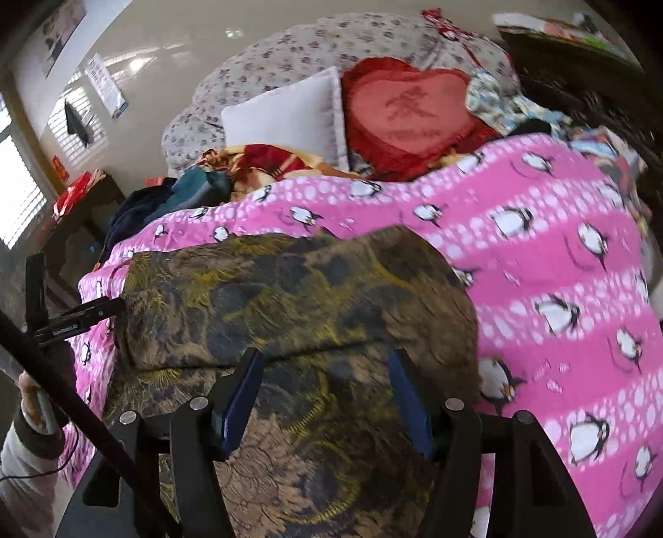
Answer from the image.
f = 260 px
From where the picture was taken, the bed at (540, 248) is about 0.214 m away.
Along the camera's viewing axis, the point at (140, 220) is 0.558 m out.
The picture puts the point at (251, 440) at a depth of 0.174 m.
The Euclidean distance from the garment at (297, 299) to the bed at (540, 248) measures 0.262 m.
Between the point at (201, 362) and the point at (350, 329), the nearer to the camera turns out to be the point at (350, 329).
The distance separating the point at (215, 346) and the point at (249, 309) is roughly 0.053 m.
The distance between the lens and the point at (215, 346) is 0.208 m.
